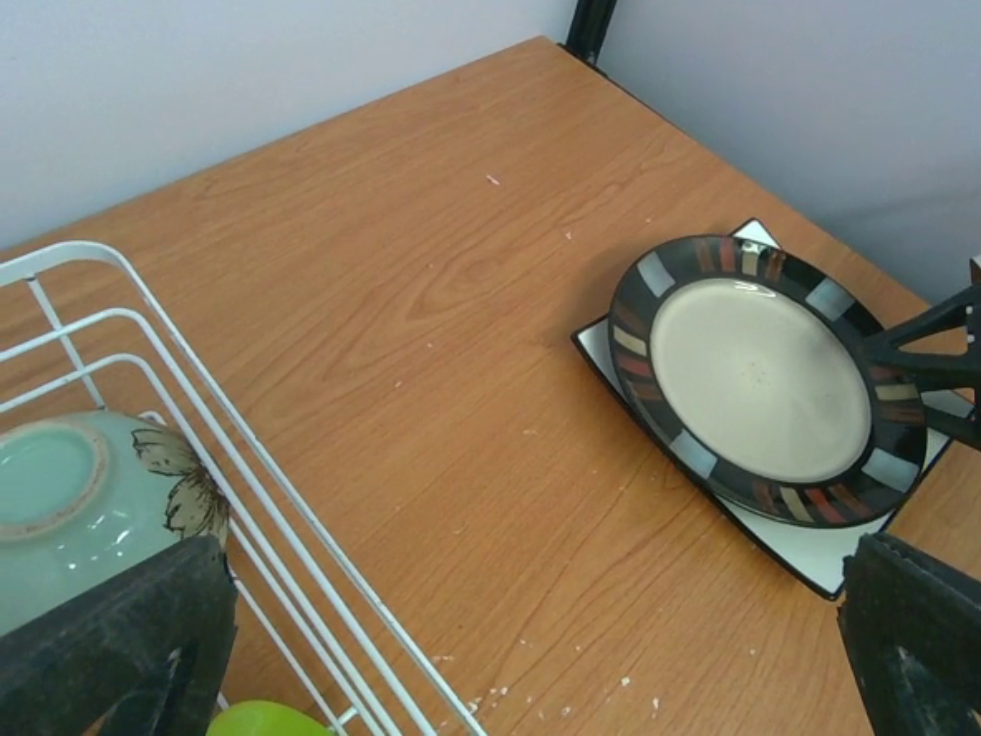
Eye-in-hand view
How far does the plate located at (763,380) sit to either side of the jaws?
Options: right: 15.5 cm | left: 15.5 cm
right: 15.5 cm
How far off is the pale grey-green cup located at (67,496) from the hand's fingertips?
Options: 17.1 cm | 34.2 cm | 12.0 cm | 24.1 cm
24.1 cm
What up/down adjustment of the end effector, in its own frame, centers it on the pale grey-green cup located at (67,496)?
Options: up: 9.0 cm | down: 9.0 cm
down: 9.0 cm
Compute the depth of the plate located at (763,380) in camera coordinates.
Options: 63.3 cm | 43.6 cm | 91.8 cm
43.6 cm
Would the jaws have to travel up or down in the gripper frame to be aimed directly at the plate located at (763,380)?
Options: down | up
down
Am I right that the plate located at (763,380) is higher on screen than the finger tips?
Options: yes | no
yes
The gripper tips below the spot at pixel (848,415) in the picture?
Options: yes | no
yes
